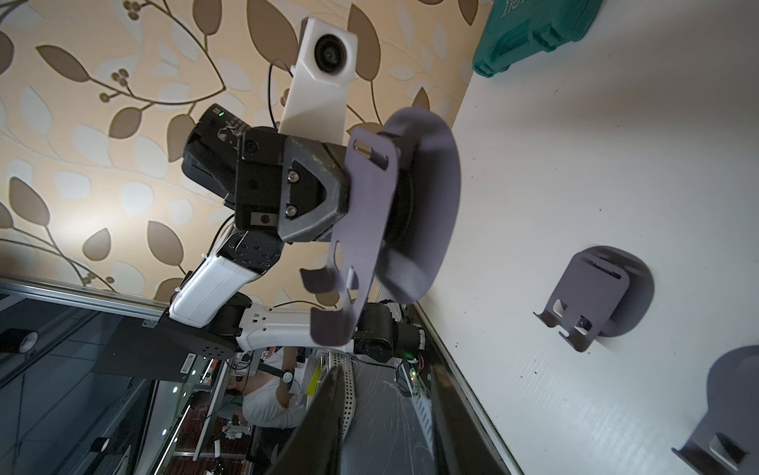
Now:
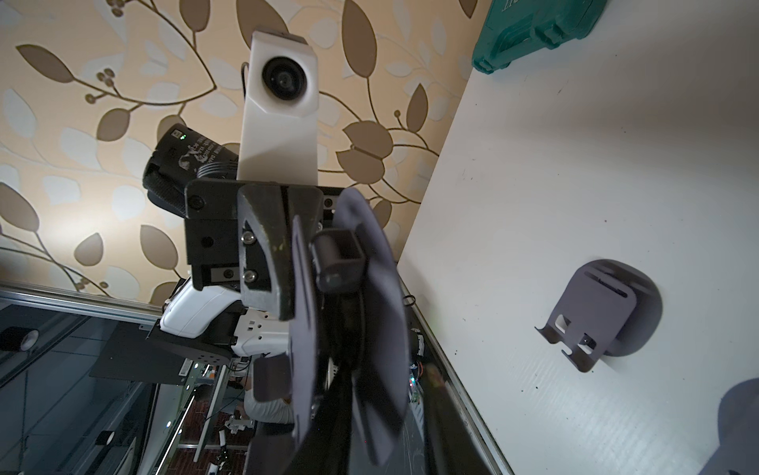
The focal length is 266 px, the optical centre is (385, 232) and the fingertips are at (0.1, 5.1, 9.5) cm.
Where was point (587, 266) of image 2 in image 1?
[583, 253]
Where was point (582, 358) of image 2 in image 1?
[579, 339]
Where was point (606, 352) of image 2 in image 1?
[601, 333]
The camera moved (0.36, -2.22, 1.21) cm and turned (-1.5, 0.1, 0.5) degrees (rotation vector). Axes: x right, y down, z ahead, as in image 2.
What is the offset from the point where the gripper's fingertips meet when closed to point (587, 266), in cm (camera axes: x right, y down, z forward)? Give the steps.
Match in image 1: (583, 253)
Lens distortion: small
Corrected for the turn = (583, 253) rotated by (1.5, -0.1, -0.5) degrees = (582, 244)
Parallax in y = 244 - 266 = -22 px
Pixels from centre = 244 - 232 = 12 px
Depth = (focal length × move down - pixels from centre × move ahead) / parallax = (266 × (-2.22) - 12 × 1.21) / (-22) = (-590.52 - 14.52) / (-22) = -605.04 / (-22) = 27.5 cm
Right of the camera ≈ 20.9 cm
Down from the camera ≈ 3.3 cm
From the fingertips = (right, down, depth) - fingertips = (20.9, 3.3, 27.5) - (0.1, 5.1, 9.5) = (20.8, -1.8, 18.0) cm
Between the fingers? no
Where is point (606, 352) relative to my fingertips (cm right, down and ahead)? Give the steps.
Match in image 1: (601, 333)
Lens distortion: small
Corrected for the turn = (601, 333) rotated by (1.5, -0.1, -0.5) degrees = (599, 323)
Parallax in y = 323 - 352 = -29 px
Pixels from centre = 323 - 232 = 91 px
Depth = (focal length × move down - pixels from centre × move ahead) / parallax = (266 × (-2.22) - 91 × 1.21) / (-29) = (-590.52 - 110.11) / (-29) = -700.63 / (-29) = 24.2 cm
Right of the camera ≈ 20.1 cm
Down from the camera ≈ 10.2 cm
From the fingertips = (right, down, depth) - fingertips = (20.1, 10.2, 24.2) - (0.1, 5.1, 9.5) = (20.0, 5.1, 14.7) cm
Between the fingers? no
